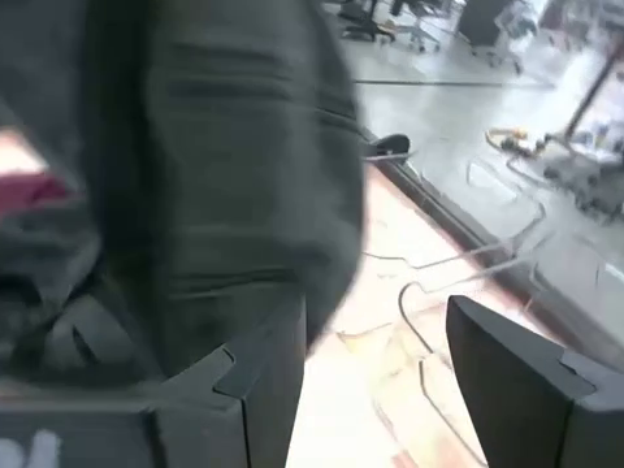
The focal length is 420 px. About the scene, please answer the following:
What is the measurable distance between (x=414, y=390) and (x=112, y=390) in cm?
22.7

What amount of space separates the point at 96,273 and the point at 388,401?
25.0 centimetres

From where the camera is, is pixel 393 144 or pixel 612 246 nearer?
pixel 393 144

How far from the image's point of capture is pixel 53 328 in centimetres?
29.7

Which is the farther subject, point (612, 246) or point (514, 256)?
point (612, 246)

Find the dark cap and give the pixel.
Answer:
(207, 156)

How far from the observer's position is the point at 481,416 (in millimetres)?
83

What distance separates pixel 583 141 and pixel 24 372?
388.9 centimetres

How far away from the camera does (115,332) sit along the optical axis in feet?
1.017

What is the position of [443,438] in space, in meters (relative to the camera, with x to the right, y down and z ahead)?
(0.102, 0.158, 0.318)

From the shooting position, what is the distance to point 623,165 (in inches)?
112.77

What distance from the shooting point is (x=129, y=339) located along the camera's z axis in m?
0.314

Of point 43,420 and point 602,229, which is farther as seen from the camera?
point 602,229

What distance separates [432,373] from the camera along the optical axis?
364 mm

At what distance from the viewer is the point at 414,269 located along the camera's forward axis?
1.545ft

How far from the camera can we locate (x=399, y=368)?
36.2 centimetres

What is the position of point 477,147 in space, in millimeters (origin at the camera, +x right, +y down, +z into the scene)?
(1206, -628, 2996)

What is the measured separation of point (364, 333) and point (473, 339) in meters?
0.308
